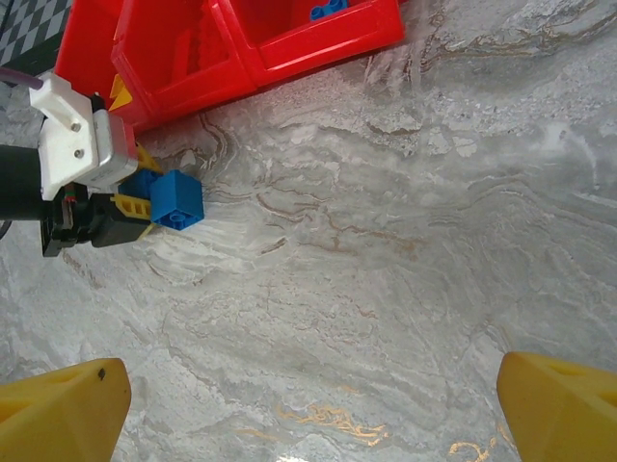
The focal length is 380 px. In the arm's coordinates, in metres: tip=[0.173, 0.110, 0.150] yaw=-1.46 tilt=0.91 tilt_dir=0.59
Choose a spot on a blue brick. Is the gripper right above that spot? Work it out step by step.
Blue brick: pixel (175, 199)
Where the gripper would land: (444, 364)
Error right in the picture ~ -0.190 m
Error up in the picture ~ 0.132 m
Picture right, in the arm's axes = (cos(yaw), sin(yaw)) = (cos(-1.46), sin(-1.46)) = (0.111, -0.994)
Picture up, in the arm's axes = (-sin(yaw), cos(yaw)) = (0.994, 0.111)
Move = error right * picture right + error up * picture up = -0.190 * (0.111, -0.994) + 0.132 * (0.994, 0.111) = (0.110, 0.204) m
Goal = tip + move = (0.173, 0.110) + (0.110, 0.204) = (0.283, 0.314) m
Distance to move = sqrt(0.110**2 + 0.204**2) = 0.232 m
Lined up (within 0.02 m)? 0.232 >= 0.02, so no
